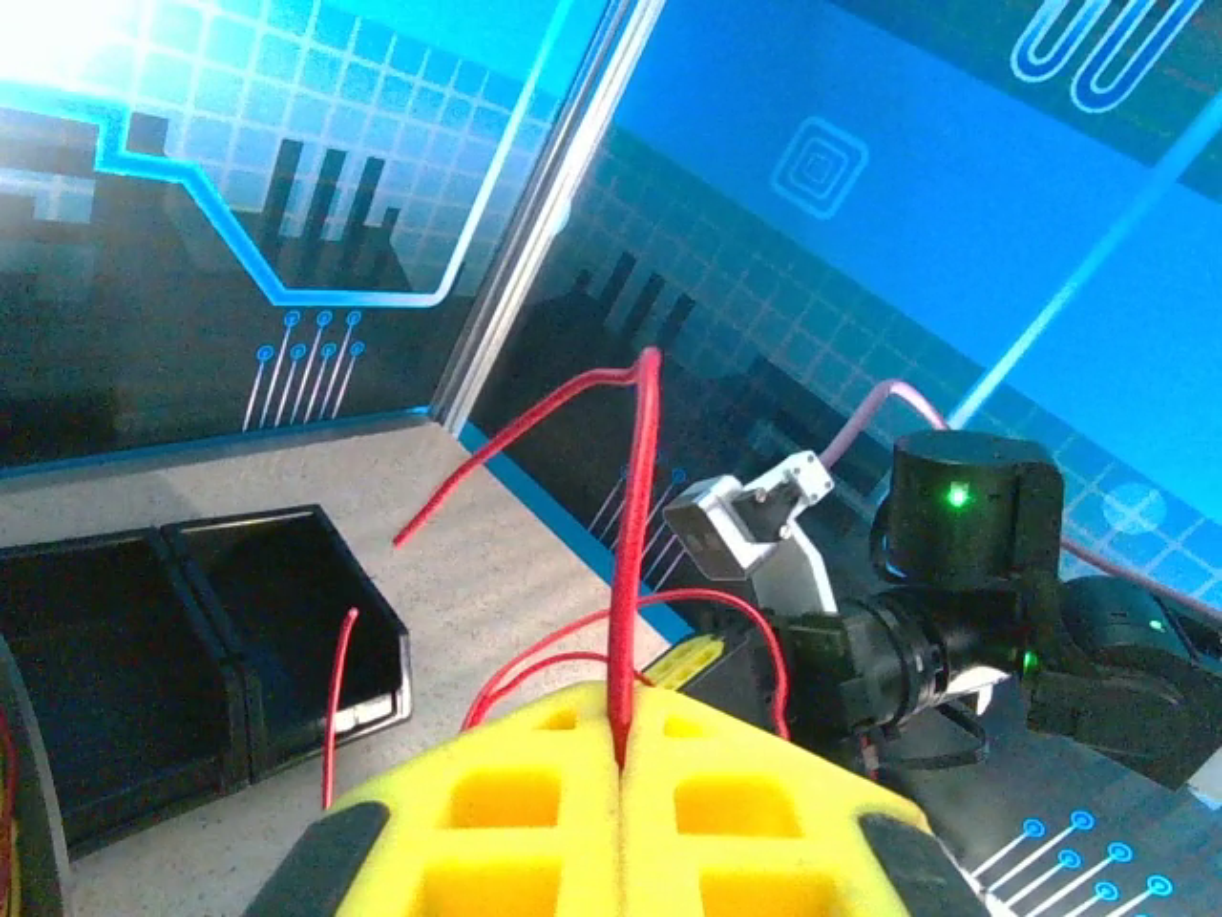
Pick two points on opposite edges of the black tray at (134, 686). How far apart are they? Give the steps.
Real size ≈ 18.0 cm
Opposite edges: (84, 538), (169, 810)
Apparent size = √((169 - 84)² + (810 - 538)²) = 285 px
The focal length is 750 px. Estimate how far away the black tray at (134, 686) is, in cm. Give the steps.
Distance from the camera = focal length × real size / apparent size = 750 × 18.0 / 285 = 47.4 cm
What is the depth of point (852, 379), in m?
0.72
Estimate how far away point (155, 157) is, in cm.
53.1
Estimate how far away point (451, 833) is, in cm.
6.1
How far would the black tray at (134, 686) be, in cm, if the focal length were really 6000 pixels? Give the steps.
Distance from the camera = focal length × real size / apparent size = 6000 × 18.0 / 285 = 378.9 cm
